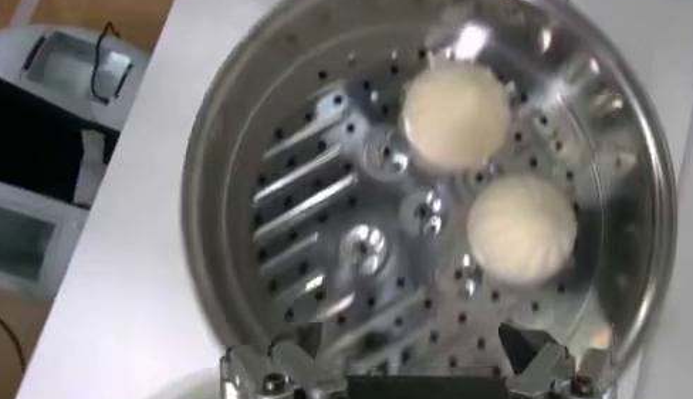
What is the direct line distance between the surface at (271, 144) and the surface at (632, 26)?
~467 mm

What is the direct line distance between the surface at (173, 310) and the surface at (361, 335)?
~229 mm

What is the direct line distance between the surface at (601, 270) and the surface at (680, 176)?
~263 mm

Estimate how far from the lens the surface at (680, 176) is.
~495 mm

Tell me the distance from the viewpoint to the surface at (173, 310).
~469 mm

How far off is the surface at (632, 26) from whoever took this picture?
~530 mm

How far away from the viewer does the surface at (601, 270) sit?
~331 mm

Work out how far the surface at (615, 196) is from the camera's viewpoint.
~321 mm

